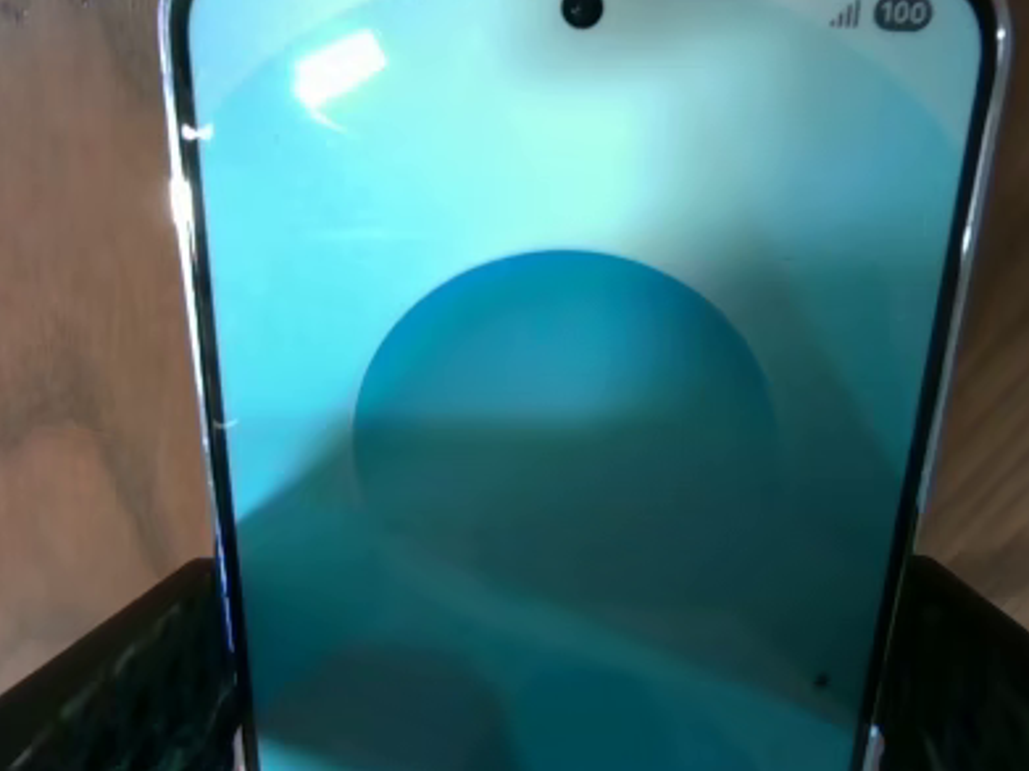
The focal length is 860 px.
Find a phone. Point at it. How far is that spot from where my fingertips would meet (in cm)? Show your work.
Where the fingertips would meet: at (534, 617), depth ≈ 9.5 cm
Phone: at (580, 164), depth ≈ 7.4 cm
Ahead = object depth - fingertip depth = 7.4 - 9.5 = -2.1 cm
Right of the fingertips ≈ 0.4 cm
Down from the fingertips ≈ -4.7 cm
Straight-line distance = √(ahead² + right² + down²) = √((-2.1)² + 0.4² + (-4.7)²) = 5.2 cm
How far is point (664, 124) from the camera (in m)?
0.07
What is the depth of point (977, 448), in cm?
25.2
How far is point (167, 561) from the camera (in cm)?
25.5
